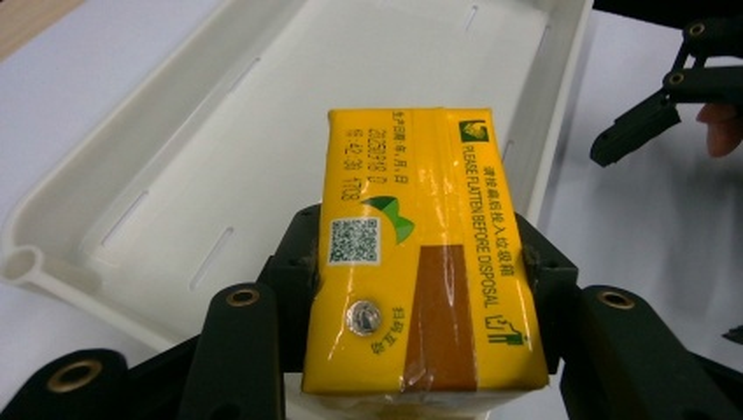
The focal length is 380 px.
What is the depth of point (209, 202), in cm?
20.4
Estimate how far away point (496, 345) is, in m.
0.069
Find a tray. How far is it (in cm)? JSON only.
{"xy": [113, 200], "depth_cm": 19.8}
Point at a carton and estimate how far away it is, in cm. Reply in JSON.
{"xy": [424, 251], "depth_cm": 7.8}
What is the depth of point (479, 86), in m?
0.244
